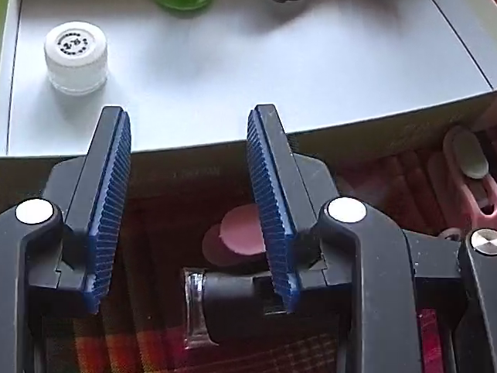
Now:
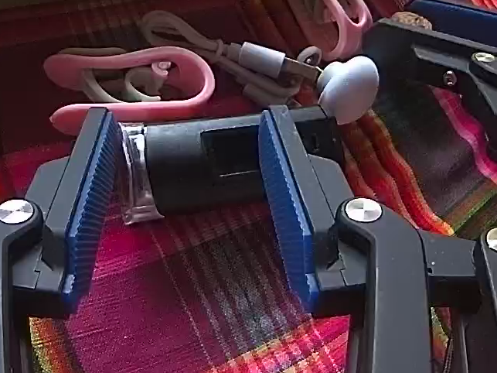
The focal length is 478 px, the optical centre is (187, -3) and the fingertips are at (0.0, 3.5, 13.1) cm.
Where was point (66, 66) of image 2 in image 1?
[223, 247]
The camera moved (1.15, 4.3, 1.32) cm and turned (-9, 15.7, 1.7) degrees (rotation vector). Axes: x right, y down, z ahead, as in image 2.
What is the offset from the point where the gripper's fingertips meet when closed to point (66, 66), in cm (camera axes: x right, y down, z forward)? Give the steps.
Match in image 1: (223, 247)
Lens distortion: too large to triangulate
Depth ≈ 13.6 cm
Right of the camera ≈ -3.6 cm
Down from the camera ≈ 2.0 cm
From the fingertips = (right, down, depth) − fingertips = (-3.6, 2.0, 13.6) − (0.0, 3.5, 13.1) = (-3.6, -1.5, 0.5) cm
If I closed now, would that point be between the fingertips? maybe
